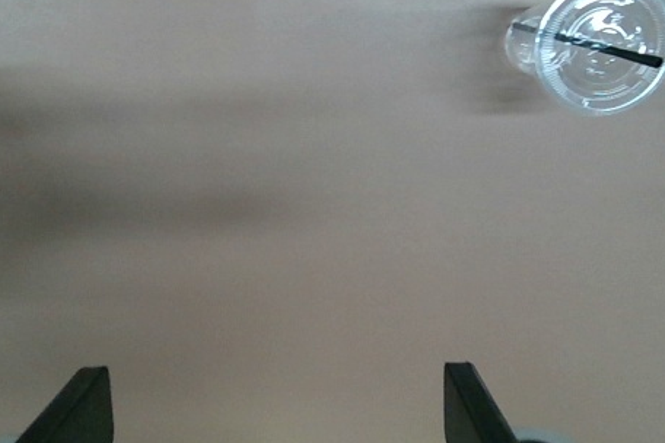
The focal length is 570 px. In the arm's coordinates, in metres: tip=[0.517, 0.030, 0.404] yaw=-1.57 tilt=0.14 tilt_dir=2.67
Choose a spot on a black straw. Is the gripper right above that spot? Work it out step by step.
Black straw: at (651, 60)
Spot straight below the gripper: (326, 131)
Offset right in the image ≈ 0.212 m
Offset up in the image ≈ 0.078 m
Image right, in the arm's axes = (cos(yaw), sin(yaw)) = (cos(-1.57), sin(-1.57)) = (0.001, -1.000)
Image up, in the arm's axes = (-sin(yaw), cos(yaw)) = (1.000, 0.001)
Move = offset right × image right + offset up × image up = 0.212 × (0.001, -1.000) + 0.078 × (1.000, 0.001) = (0.078, -0.212) m
Target = tip + move = (0.517, 0.030) + (0.078, -0.212) = (0.595, -0.182) m
Length of the move = √(0.078² + (-0.212)²) = 0.226 m
Lined up (within 0.02 m)? 0.226 ≥ 0.02, so no
